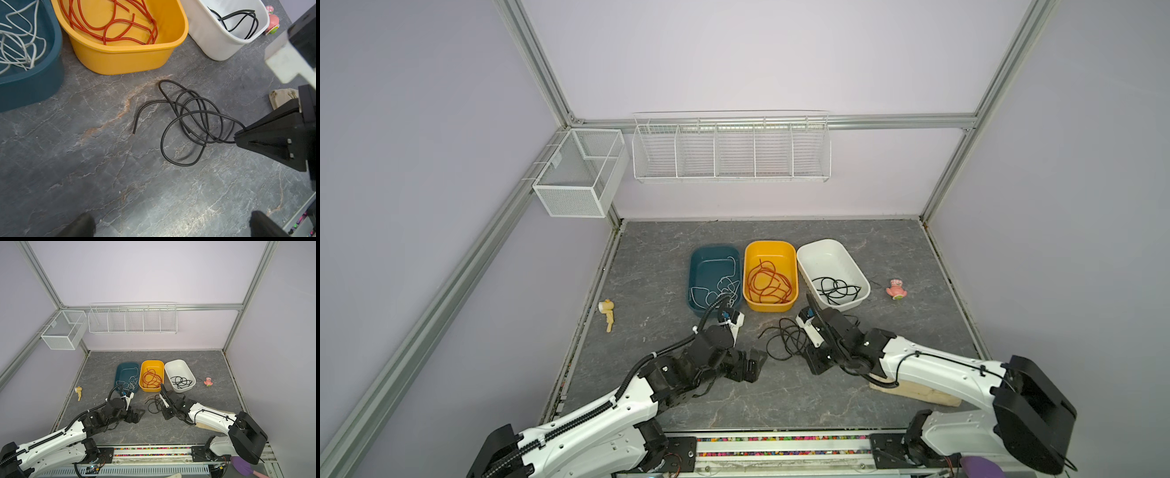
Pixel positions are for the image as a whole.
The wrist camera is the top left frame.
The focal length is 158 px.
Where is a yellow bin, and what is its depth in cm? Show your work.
Pixel: (126, 60)
Edges: (68, 35), (187, 35)
Size in the image = 187 - 68 = 119 px
Physical size ≈ 14.3 cm
Distance from the camera = focal length × physical size / size in the image = 158 × 14.3 / 119 = 19.0 cm
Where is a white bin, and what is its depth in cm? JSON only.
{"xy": [213, 41], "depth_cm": 28.0}
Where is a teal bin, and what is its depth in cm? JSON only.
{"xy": [3, 91], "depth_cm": 13.7}
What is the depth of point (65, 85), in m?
0.208
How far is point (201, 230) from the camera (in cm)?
22.0
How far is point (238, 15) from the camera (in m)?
0.357
